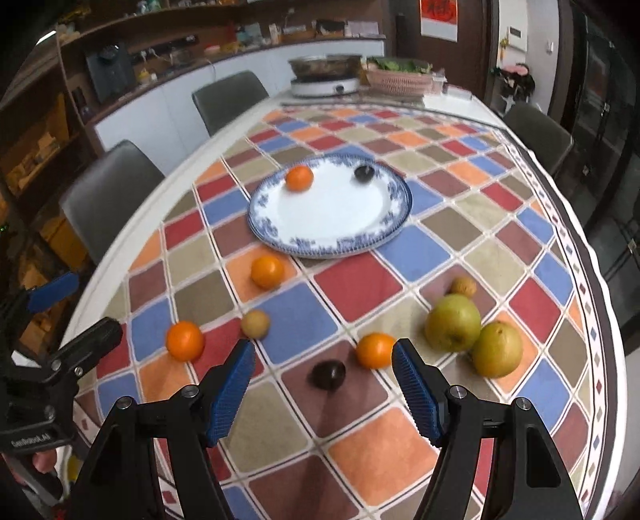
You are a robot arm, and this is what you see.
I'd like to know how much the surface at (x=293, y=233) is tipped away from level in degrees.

15

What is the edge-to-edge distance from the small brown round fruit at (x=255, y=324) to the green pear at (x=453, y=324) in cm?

13.4

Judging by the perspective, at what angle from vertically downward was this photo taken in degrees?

39

